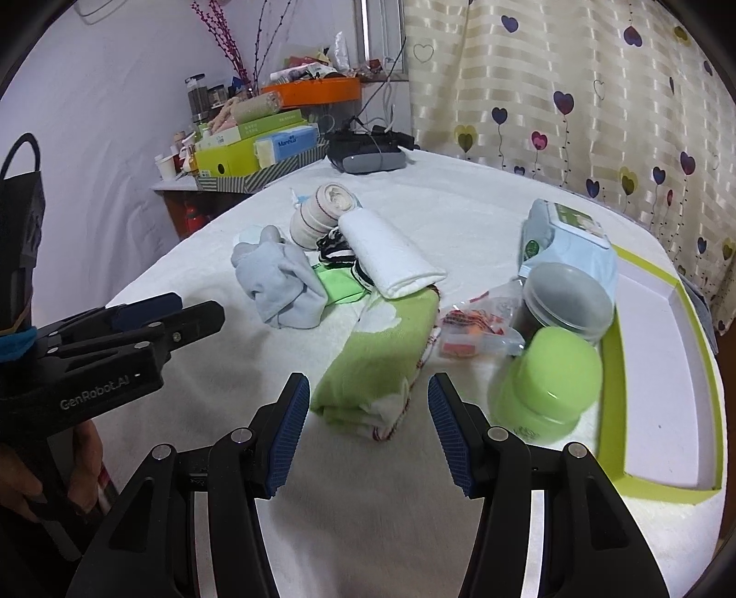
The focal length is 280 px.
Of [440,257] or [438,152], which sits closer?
[440,257]

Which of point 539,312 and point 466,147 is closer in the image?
point 539,312

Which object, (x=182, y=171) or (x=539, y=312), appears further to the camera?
(x=182, y=171)

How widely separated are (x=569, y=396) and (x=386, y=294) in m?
0.124

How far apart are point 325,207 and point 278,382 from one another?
0.503ft

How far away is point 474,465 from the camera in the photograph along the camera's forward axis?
67mm

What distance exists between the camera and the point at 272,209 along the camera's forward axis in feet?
1.283

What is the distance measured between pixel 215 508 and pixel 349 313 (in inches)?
7.49

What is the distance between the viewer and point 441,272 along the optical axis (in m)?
0.185

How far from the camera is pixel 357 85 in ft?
2.182

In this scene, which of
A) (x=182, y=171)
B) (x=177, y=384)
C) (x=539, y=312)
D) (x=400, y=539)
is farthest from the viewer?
(x=182, y=171)

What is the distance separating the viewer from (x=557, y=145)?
0.517 m

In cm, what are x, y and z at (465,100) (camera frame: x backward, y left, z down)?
(-52.5, -24.5, -51.0)

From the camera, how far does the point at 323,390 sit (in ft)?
0.505

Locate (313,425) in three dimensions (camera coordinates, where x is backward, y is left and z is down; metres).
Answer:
(-0.163, 0.032, 0.072)

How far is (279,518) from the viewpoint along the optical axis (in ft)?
0.393

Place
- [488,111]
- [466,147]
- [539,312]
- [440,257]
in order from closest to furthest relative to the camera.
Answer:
[539,312], [440,257], [488,111], [466,147]

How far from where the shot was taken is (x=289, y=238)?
1.067 feet

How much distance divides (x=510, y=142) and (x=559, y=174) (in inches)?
6.64

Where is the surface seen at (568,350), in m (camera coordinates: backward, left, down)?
(-0.120, -0.106, 0.022)

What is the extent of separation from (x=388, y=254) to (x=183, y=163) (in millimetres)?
922

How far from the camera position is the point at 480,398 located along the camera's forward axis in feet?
0.555

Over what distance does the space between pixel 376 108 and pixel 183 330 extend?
885mm
